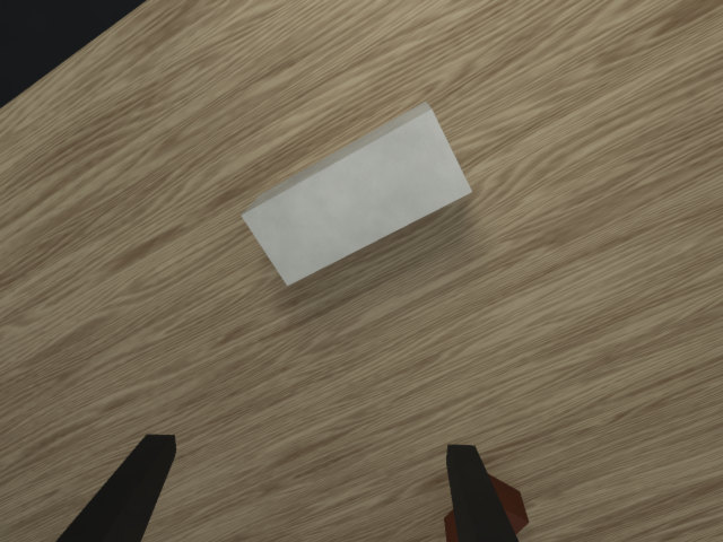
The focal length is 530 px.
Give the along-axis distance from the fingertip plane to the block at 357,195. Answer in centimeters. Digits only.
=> 25.6
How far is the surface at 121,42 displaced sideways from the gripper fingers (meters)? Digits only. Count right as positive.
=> -0.170
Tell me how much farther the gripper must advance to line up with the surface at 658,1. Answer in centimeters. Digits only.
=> 30.7
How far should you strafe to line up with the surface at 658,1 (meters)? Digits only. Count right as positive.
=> 0.215
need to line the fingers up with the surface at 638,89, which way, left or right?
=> right
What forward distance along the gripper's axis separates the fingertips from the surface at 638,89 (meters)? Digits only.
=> 0.308
